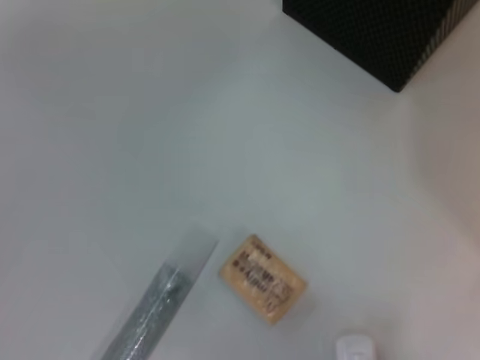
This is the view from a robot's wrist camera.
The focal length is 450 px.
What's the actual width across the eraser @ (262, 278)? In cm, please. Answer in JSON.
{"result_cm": 2.2}
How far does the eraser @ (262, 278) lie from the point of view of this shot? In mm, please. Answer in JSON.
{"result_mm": 186}
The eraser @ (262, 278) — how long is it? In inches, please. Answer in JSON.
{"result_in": 1.2}
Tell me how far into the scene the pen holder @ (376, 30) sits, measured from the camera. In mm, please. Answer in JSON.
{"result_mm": 188}
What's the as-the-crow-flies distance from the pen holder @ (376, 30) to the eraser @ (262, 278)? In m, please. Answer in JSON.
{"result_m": 0.112}
